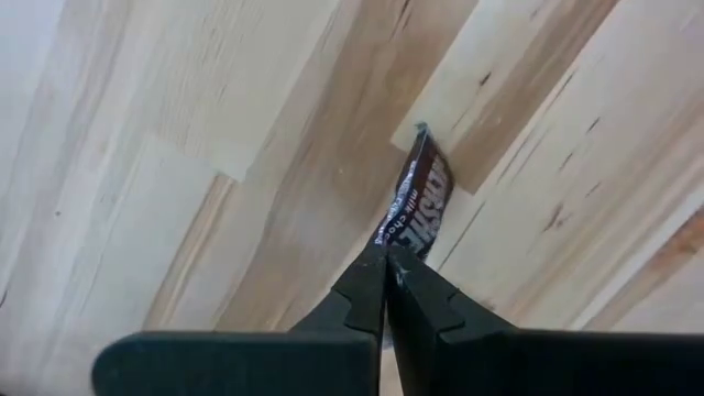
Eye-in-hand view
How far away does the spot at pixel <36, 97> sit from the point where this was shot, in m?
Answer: Approximately 0.141 m
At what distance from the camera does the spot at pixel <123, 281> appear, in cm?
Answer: Approximately 16.7 cm
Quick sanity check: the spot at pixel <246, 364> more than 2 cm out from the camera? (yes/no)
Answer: Yes
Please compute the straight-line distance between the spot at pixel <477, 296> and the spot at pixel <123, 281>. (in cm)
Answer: Approximately 16.8 cm
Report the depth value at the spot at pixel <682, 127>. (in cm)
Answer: Approximately 14.4 cm
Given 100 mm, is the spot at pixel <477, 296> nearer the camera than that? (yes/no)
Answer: No
